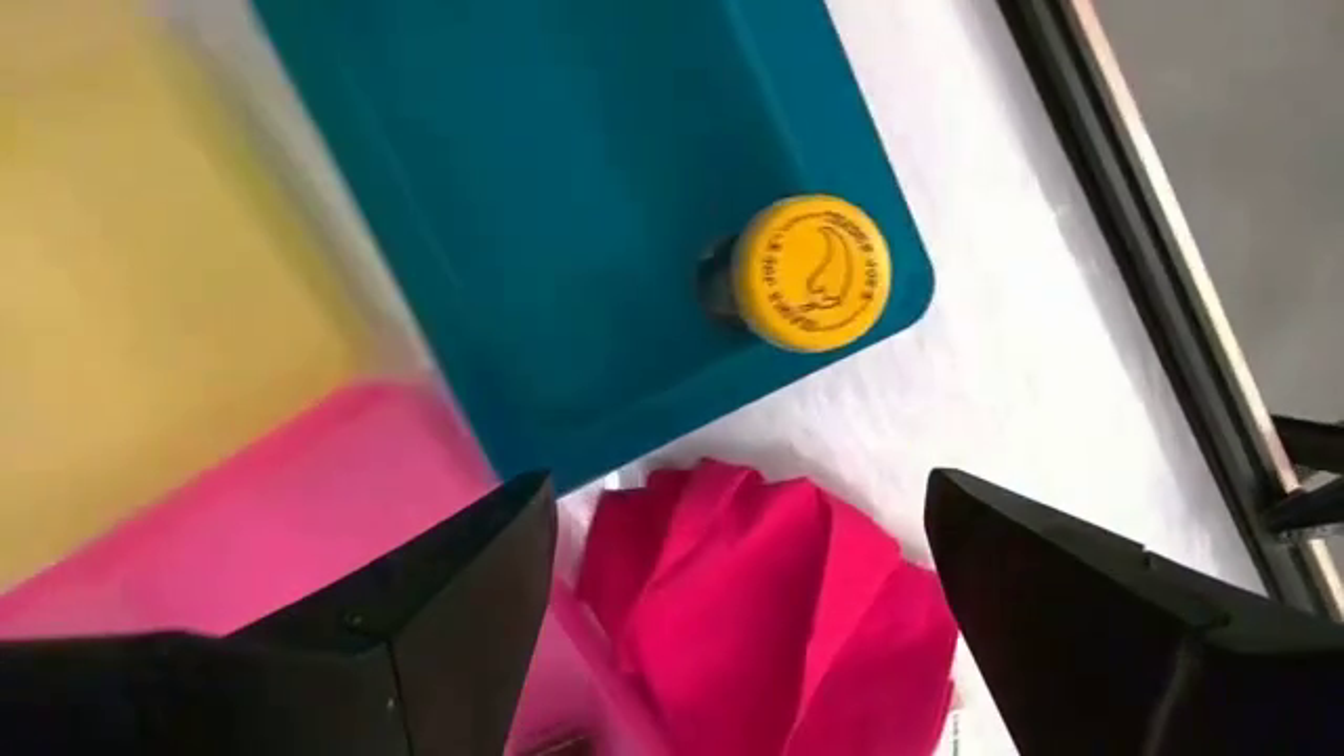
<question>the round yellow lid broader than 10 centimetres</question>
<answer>no</answer>
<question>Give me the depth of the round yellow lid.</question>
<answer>about 21.3 centimetres</answer>
